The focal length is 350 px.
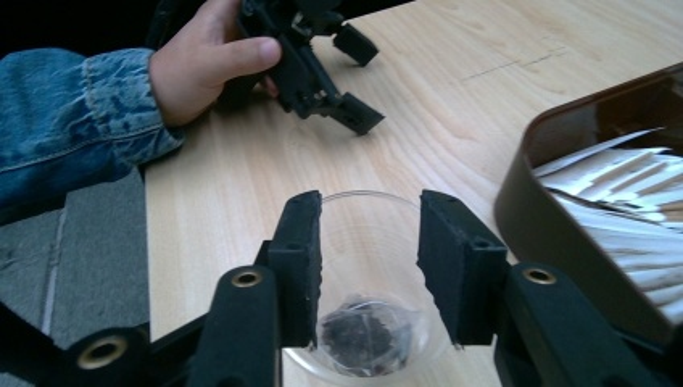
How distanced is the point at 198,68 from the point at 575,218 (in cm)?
25.0

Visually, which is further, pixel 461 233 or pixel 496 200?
pixel 496 200

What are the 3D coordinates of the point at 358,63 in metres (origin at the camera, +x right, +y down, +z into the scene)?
(0.018, -0.130, 0.350)

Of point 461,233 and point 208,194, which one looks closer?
point 461,233

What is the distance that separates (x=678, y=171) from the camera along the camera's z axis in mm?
199

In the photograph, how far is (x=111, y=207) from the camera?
3.782ft

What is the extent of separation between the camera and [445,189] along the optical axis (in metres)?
0.251

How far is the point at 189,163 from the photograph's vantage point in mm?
294

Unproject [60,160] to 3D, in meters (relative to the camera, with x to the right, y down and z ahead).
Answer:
(-0.203, -0.024, 0.251)

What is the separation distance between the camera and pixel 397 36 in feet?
1.225

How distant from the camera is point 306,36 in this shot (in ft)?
0.827

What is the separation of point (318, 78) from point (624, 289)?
0.674 feet

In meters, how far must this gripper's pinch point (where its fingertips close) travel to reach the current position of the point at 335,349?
0.109

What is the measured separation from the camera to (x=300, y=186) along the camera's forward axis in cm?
26.6

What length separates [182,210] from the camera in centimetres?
26.5

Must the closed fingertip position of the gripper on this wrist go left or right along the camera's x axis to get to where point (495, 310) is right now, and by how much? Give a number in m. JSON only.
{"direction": "right", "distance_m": 0.025}

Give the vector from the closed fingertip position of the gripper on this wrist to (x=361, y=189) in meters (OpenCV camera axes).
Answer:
(0.006, -0.009, 0.146)

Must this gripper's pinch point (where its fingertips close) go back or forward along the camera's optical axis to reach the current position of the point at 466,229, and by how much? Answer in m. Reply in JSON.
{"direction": "back", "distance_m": 0.031}

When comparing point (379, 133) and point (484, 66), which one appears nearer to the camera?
point (379, 133)

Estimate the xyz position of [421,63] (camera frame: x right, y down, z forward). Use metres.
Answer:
(0.078, -0.126, 0.340)

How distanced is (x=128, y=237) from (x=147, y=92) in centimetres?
99.2

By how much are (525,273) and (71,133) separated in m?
0.294

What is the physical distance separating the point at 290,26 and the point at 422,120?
0.128m

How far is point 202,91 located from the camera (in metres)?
0.261

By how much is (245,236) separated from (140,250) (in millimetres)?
968

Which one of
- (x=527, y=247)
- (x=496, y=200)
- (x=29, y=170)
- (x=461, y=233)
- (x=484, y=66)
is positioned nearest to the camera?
(x=461, y=233)

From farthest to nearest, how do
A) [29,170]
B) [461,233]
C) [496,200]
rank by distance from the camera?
[29,170] → [496,200] → [461,233]
